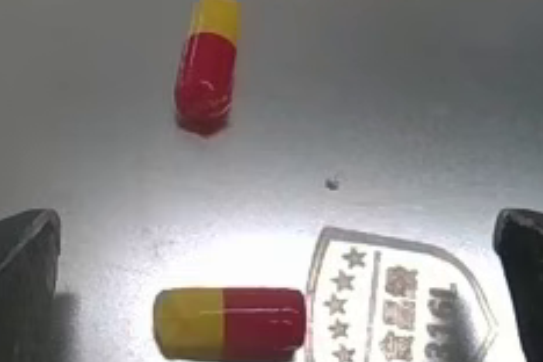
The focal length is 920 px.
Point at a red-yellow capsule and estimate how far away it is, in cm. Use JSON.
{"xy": [237, 323], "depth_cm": 10.6}
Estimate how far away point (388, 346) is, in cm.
11.0
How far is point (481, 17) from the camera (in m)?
0.132
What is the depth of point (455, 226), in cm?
11.7
